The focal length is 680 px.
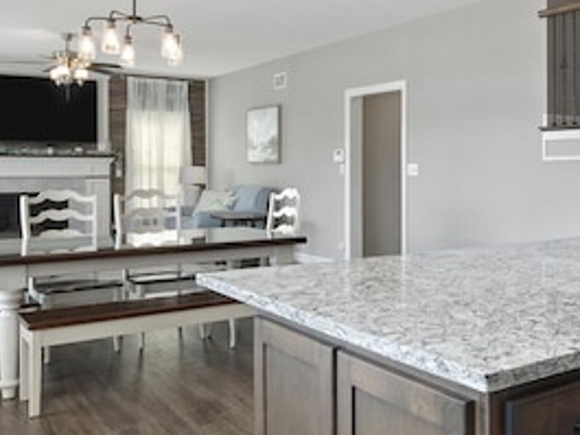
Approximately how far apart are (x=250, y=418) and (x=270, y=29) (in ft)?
16.2

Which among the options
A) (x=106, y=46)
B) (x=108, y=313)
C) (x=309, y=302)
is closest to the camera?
(x=309, y=302)

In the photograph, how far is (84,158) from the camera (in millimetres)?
10308

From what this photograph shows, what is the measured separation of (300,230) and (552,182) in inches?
164

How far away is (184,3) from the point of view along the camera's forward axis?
6.34m

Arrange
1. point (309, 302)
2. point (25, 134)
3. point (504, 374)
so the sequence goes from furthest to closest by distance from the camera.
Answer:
point (25, 134) > point (309, 302) > point (504, 374)

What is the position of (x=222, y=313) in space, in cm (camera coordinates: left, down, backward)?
(34, 52, -399)

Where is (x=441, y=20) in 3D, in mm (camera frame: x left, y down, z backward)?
(-1404, -1847, -6173)

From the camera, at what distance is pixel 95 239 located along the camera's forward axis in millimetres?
4620

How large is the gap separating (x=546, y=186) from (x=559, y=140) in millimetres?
398

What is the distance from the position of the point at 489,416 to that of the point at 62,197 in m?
4.00

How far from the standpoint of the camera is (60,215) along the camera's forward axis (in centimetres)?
461

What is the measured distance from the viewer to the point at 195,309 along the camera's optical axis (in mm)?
3883

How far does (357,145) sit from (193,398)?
14.4ft

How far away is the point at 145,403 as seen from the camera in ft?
12.3

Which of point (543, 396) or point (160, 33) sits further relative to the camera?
point (160, 33)

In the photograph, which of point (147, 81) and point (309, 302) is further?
point (147, 81)

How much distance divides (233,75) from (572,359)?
978 centimetres

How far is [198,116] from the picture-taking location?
1138 cm

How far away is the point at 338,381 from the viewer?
1.43 m

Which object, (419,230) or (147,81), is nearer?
(419,230)

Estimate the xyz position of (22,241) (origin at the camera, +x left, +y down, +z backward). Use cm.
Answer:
(149, 12, -449)

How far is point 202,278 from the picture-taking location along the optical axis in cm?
197
